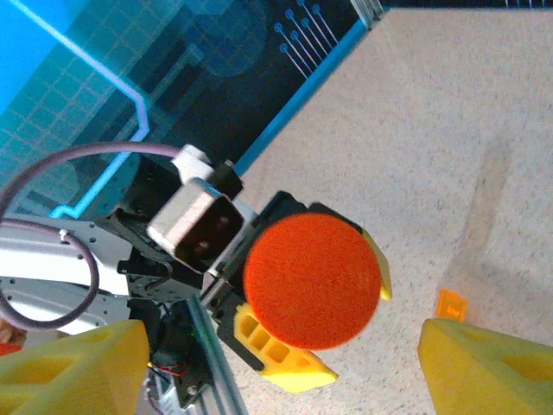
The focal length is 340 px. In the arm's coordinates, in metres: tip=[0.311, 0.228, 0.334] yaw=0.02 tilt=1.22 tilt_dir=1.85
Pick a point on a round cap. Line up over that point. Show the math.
Round cap: pixel (313, 281)
Going straight down, the gripper lands at: (335, 360)
Gap right in the picture ≈ 0.000 m
Gap up in the picture ≈ 0.025 m
Picture right, in the arm's axes = (cos(yaw), sin(yaw)) = (cos(0.02), sin(0.02)) = (1.000, 0.020)
Picture up, in the arm's axes = (-sin(yaw), cos(yaw)) = (-0.020, 1.000)
Move = gap right × picture right + gap up × picture up = 0.000 × (1.000, 0.020) + 0.025 × (-0.020, 1.000) = (-0.001, 0.025) m
Target = tip + move = (0.311, 0.228) + (-0.001, 0.025) = (0.310, 0.253) m
Distance to move = √((-0.001)² + 0.025²) = 0.025 m
Lined up before the move (within 0.02 m)? 0.025 ≥ 0.02, so no
